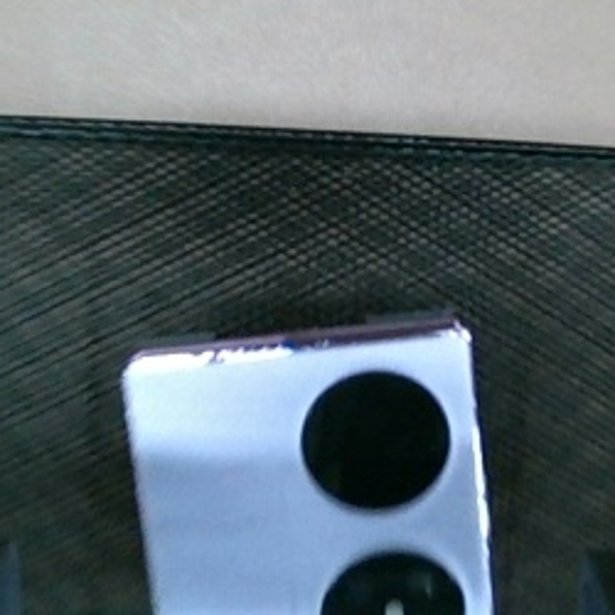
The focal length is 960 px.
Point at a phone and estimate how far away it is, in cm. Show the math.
Location: (308, 522)
Endpoints: (144, 547), (488, 508)
Size in the image = sqrt((488 - 144)^2 + (547 - 508)^2) = 346 px
True size ≈ 7.5 cm
Depth = focal length * true size / size in the image = 960 * 7.5 / 346 = 20.8 cm
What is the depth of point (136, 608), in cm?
28.8
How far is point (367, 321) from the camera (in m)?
0.28
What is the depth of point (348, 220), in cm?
28.2
